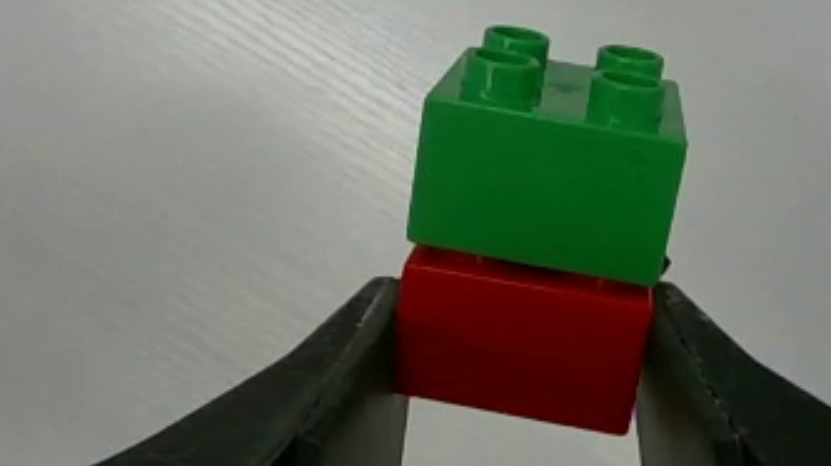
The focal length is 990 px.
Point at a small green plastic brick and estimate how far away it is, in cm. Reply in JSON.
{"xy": [552, 160], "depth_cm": 11.8}
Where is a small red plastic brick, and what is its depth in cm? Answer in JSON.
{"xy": [507, 340], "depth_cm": 12.5}
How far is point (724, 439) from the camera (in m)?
0.08
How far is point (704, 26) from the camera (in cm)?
32.1
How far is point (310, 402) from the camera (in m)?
0.10
